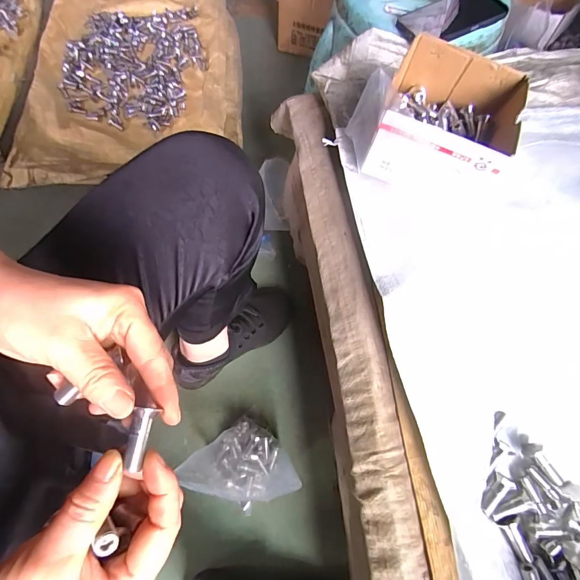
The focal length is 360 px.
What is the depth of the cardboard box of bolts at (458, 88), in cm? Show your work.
Edges: (435, 36), (384, 180)
Real size ≈ 16.9 cm
Apparent size = √((435 − 384)² + (180 − 36)²) = 153 px
Depth = focal length × real size / apparent size = 360 × 16.9 / 153 = 39.8 cm
